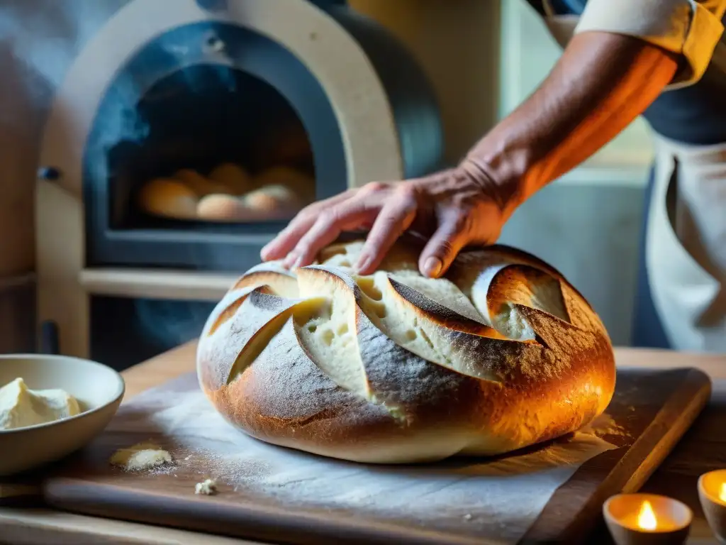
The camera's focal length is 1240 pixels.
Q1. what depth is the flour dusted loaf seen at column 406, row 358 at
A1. 0.895 m

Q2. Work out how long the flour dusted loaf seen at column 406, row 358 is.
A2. 0.310 m

